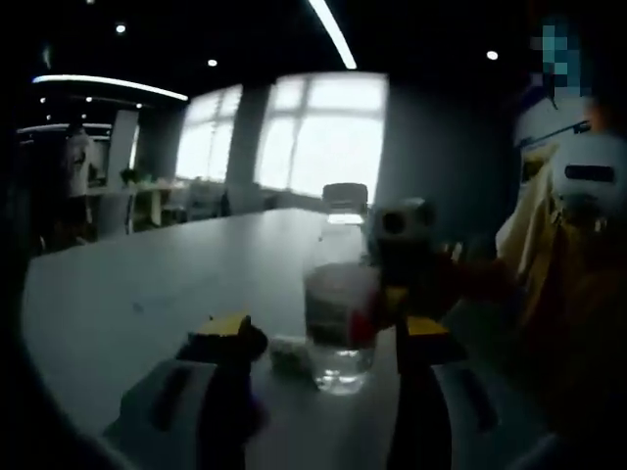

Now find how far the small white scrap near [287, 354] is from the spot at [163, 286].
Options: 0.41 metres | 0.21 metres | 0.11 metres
0.41 metres

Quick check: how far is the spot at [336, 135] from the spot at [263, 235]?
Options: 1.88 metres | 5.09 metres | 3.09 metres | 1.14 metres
1.88 metres

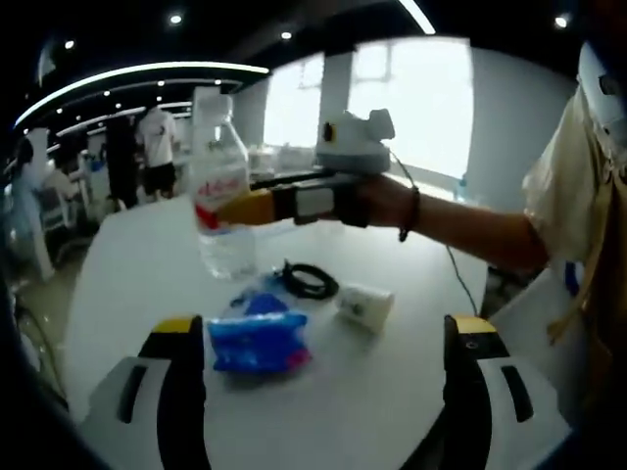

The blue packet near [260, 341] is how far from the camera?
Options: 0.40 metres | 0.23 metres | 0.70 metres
0.23 metres

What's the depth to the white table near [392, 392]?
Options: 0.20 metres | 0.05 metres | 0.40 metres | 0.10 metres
0.20 metres

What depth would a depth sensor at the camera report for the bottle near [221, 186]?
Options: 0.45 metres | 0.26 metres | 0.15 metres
0.15 metres

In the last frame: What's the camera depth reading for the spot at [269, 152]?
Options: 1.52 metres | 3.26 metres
3.26 metres

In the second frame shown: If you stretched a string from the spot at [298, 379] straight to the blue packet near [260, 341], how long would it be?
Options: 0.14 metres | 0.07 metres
0.07 metres

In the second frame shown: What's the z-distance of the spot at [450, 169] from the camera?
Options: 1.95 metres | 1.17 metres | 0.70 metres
1.95 metres

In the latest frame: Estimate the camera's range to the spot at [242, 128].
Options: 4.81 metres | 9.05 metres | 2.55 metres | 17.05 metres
4.81 metres

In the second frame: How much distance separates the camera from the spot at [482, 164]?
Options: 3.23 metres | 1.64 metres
1.64 metres

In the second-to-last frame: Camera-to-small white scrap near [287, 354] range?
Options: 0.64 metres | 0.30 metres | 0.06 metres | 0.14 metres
0.30 metres

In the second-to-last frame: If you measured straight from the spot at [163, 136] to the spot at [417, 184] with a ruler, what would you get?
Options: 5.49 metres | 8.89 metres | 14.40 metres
5.49 metres

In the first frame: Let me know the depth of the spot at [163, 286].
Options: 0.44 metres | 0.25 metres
0.44 metres

